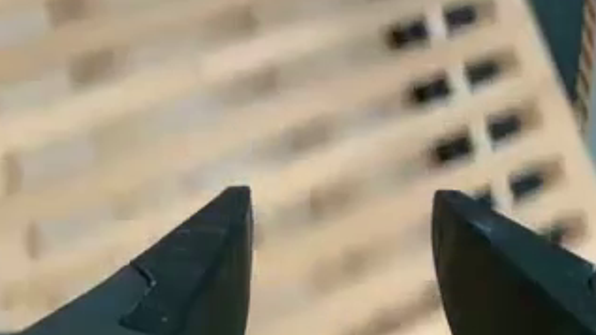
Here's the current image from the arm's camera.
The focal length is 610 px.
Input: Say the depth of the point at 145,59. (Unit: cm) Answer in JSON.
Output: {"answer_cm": 23.8}
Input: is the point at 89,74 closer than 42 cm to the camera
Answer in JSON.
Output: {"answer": true}
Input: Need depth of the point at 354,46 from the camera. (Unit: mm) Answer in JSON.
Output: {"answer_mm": 266}
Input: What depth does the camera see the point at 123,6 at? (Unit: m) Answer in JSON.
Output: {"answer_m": 0.237}
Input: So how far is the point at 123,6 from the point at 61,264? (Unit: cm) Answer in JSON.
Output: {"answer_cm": 10.0}
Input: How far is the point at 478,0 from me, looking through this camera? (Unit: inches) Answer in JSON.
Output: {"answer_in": 11.4}
